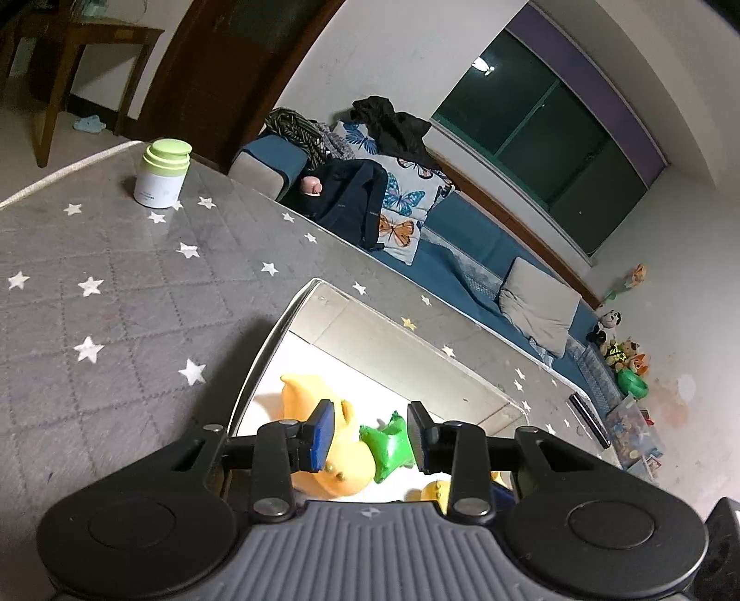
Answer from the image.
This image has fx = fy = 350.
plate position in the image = Plate not visible
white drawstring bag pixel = Can't see any white drawstring bag
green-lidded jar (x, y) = (162, 174)
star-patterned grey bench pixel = (116, 287)
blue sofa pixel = (463, 241)
